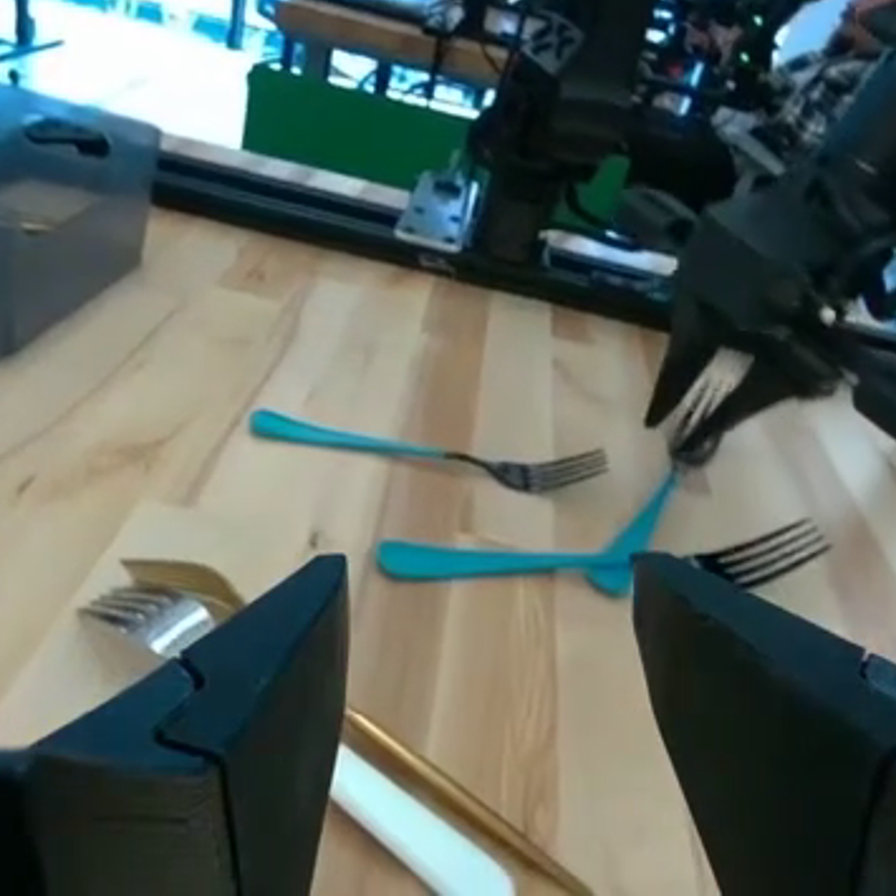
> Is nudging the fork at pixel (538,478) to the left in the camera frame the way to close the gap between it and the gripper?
yes
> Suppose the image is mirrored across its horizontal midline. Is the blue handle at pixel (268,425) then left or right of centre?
left
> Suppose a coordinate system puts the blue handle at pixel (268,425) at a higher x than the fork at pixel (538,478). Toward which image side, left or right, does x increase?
left
